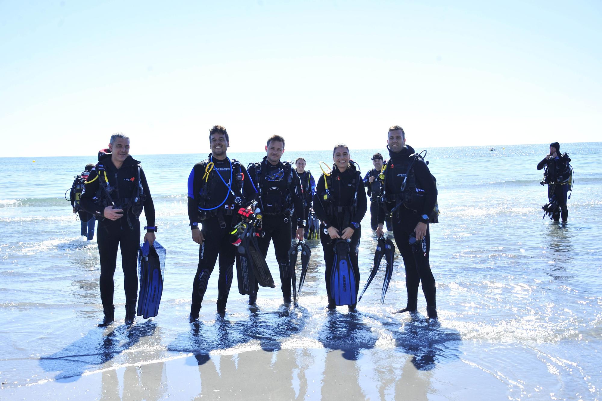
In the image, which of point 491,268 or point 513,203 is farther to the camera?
point 513,203

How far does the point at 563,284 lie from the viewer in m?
5.18

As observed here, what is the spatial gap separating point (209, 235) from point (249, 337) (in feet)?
3.34

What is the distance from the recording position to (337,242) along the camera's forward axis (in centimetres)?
436

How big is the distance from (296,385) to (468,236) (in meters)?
6.89

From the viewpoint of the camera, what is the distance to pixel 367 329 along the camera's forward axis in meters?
3.94

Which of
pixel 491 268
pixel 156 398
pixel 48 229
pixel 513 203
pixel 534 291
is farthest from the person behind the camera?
pixel 513 203

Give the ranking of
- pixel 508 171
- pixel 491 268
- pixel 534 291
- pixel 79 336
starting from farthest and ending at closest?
pixel 508 171 → pixel 491 268 → pixel 534 291 → pixel 79 336

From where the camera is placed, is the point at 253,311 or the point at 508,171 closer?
the point at 253,311

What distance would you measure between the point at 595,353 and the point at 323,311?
2.33m

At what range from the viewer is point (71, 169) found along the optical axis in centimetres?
5766

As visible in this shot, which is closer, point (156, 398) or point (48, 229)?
point (156, 398)

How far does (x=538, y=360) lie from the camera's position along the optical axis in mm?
3229

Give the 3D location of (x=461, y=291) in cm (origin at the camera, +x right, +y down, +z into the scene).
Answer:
(191, 108, 512)

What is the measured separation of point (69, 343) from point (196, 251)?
4166 millimetres

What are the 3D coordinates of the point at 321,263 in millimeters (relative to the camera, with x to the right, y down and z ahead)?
(337, 1009, 6957)

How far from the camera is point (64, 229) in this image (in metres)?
10.7

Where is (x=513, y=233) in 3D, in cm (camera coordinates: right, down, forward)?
(439, 68, 891)

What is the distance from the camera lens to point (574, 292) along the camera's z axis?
4.87 metres

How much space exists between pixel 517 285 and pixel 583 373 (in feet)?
7.76

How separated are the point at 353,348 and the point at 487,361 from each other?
1.01 m

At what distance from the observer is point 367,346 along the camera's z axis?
3545 millimetres

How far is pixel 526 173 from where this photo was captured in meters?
30.7
